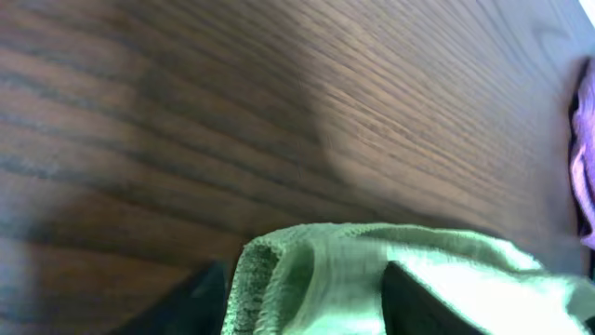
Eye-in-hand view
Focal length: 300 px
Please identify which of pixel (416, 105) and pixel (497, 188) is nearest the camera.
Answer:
pixel (416, 105)
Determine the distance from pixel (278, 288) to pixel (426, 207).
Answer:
approximately 11.8 cm
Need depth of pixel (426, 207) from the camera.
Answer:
approximately 18.0 cm
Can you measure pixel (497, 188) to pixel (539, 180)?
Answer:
approximately 8.7 cm
